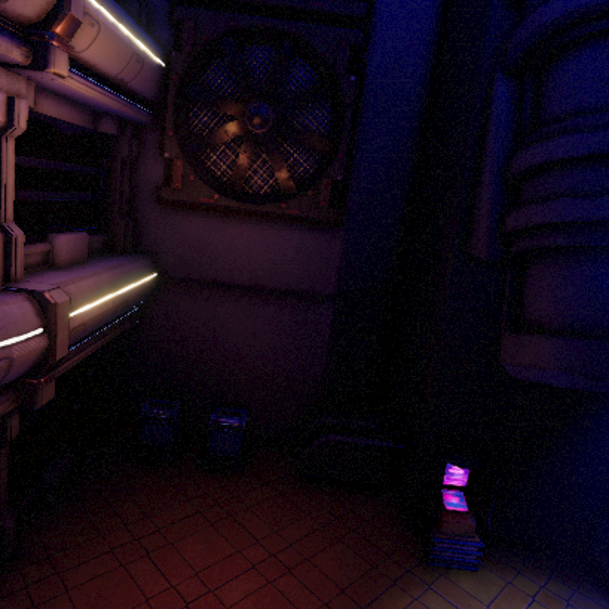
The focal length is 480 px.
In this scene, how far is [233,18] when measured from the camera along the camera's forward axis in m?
9.61

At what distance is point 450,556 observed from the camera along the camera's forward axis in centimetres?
908

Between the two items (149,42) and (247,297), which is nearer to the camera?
(149,42)

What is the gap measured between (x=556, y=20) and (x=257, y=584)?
33.5 ft

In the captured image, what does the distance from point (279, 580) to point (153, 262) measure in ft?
24.0

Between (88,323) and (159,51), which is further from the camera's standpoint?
(159,51)

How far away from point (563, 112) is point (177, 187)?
7528 mm

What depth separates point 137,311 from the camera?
11.8 m

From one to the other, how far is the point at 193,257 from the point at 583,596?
1051 cm

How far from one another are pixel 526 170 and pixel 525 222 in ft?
2.96

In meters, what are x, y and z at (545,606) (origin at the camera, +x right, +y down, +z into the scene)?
(4.23, 5.27, 8.52)

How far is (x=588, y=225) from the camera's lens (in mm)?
6691

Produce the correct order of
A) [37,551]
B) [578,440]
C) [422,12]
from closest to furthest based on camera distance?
[37,551], [578,440], [422,12]

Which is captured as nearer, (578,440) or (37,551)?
(37,551)

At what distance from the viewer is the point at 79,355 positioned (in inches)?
345

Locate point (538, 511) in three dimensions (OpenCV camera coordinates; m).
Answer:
(4.83, 4.25, 9.95)

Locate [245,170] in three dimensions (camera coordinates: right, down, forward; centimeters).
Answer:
(-131, -304, 1055)

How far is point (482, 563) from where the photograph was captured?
369 inches

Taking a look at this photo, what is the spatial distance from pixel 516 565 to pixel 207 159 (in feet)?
34.7

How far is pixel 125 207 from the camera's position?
11085 mm

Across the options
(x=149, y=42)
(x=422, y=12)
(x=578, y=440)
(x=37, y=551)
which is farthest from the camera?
(x=422, y=12)

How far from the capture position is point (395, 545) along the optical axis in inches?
376

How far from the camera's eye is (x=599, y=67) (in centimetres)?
698
